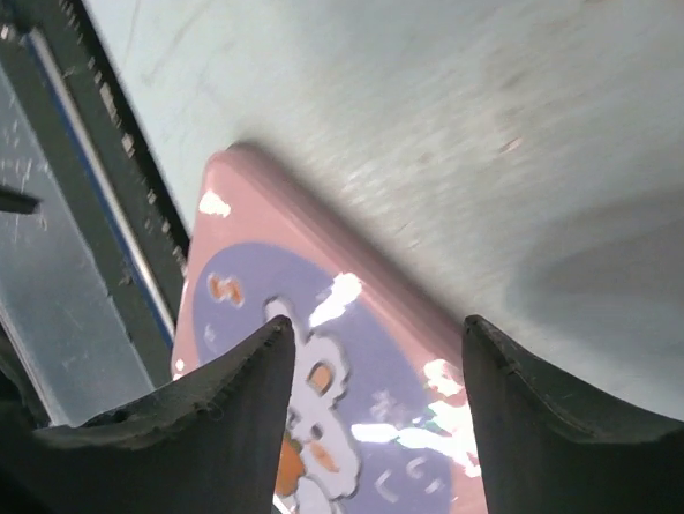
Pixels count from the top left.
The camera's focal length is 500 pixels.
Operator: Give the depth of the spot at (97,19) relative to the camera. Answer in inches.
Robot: about 10.2 in
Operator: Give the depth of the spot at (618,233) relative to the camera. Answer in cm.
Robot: about 12.2 cm
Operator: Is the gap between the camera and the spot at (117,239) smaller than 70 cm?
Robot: yes
